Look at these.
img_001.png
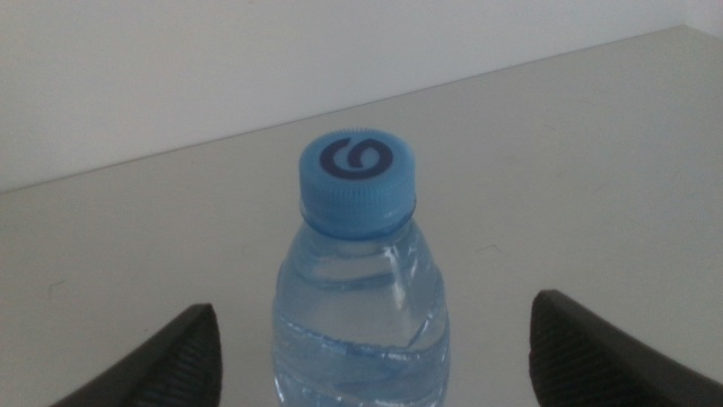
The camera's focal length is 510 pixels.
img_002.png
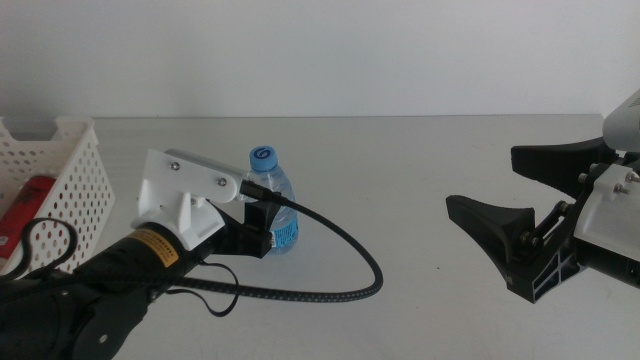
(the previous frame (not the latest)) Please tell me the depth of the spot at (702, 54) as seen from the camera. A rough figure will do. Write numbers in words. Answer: sixty centimetres
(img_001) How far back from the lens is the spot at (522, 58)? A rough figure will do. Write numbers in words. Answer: fifty-five centimetres
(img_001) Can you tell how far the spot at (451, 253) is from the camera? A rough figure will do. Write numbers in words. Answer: thirty-four centimetres
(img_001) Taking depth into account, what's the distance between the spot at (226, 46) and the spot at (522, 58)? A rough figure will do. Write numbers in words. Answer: thirty-one centimetres
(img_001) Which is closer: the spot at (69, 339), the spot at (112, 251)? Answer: the spot at (69, 339)
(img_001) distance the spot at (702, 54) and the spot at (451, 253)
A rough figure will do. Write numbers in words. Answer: forty-seven centimetres
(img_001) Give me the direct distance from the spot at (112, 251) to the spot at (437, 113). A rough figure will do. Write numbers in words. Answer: thirty centimetres
